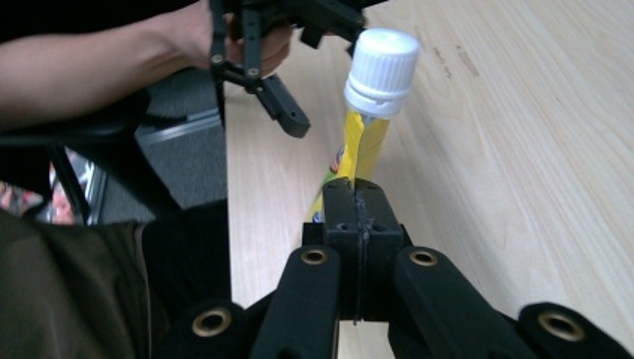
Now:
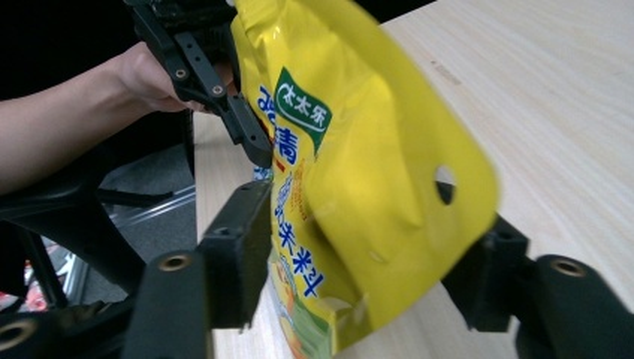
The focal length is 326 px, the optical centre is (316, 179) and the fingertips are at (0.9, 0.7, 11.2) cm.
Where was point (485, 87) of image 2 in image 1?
[499, 83]
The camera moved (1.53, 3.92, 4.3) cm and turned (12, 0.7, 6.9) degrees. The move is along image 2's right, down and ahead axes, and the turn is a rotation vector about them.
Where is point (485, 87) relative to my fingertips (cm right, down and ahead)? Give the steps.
In image 1: (499, 83)
Lens distortion: small
With the camera's turn undone = (499, 83) rotated by (-12, -0.7, -6.9) degrees = (478, 134)
Disparity in y = 134 - 87 = 47 px
Pixels from centre = 134 - 179 = -45 px
Depth = (focal length * move down - pixels from centre * move ahead) / disparity = (326 * 3.92 - (-45) * 4.3) / 47 = (1277.92 - (-193.5)) / 47 = 1471.42 / 47 = 31.3 cm
Right of the camera = (x - centre x) * depth / focal length = (485 - 316) * 31.3 / 326 = 16.2 cm
Down from the camera = (y - centre y) * depth / focal length = (87 - 179) * 31.3 / 326 = -8.8 cm
Offset = (right, down, depth) - fingertips = (16.2, -8.8, 31.3) - (0.9, 0.7, 11.2) = (15.3, -9.5, 20.1) cm
Is that point where the fingertips would close? no
